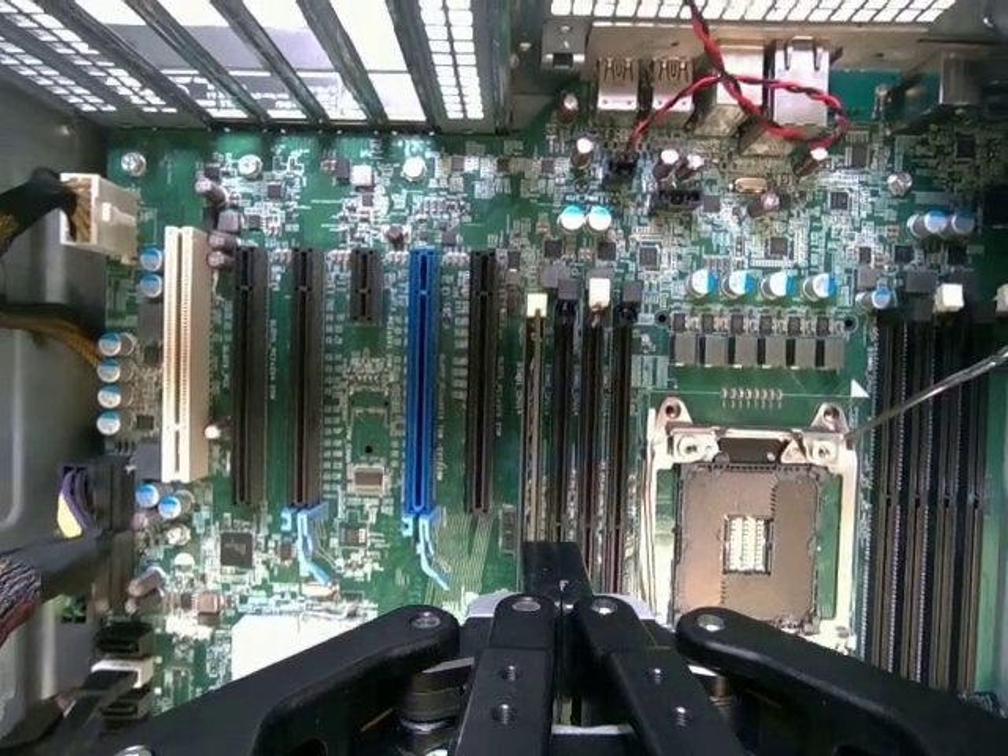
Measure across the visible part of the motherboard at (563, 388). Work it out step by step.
True size ≈ 28.9 cm
Edges: (102, 400), (932, 379)
Size in pixels = sqrt((932 - 102)^2 + (400 - 379)^2) = 830 px
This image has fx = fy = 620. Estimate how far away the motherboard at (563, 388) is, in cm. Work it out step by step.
Distance from the camera = focal length * true size / size in pixels = 620 * 28.9 / 830 = 21.6 cm
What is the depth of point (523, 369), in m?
0.22
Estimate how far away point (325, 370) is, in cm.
22.2
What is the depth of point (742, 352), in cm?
21.3
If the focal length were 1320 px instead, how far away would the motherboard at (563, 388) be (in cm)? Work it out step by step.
Distance from the camera = focal length * true size / size in pixels = 1320 * 28.9 / 830 = 46.0 cm
